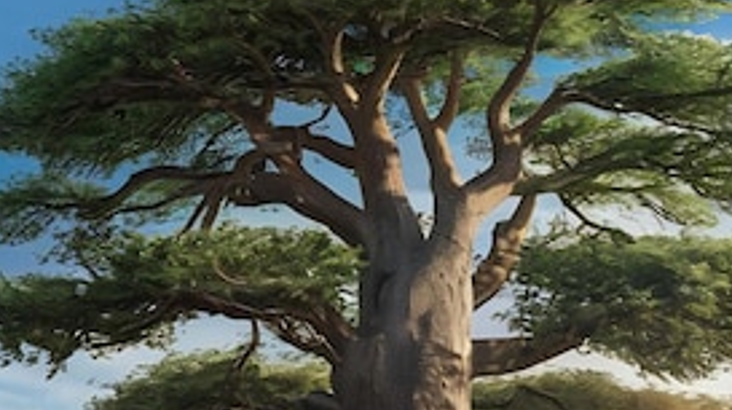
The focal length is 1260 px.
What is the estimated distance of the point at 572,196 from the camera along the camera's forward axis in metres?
24.3

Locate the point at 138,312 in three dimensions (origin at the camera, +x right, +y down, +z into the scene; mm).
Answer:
(-3527, 1665, 19600)

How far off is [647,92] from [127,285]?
8942 millimetres

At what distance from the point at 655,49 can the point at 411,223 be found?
16.0 feet

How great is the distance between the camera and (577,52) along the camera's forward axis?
21137 millimetres

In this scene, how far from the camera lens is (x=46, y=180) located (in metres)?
21.9

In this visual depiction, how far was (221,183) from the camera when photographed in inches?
848

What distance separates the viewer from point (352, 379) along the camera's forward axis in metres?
19.5

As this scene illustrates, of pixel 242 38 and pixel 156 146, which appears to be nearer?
pixel 242 38

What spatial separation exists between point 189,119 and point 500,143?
5.33m

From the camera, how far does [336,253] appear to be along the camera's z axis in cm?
1868

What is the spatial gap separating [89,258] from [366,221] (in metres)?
4.43

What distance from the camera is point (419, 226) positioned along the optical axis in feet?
67.1

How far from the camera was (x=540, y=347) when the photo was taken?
20.8m

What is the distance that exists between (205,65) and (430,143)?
391 cm

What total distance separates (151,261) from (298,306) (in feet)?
9.00

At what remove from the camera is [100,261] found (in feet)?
62.1

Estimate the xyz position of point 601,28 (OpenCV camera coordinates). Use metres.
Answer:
(3.81, -2.86, 20.33)

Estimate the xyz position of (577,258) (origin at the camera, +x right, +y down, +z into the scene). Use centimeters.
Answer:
(346, 87, 2041)

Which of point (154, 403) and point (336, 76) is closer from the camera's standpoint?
point (336, 76)
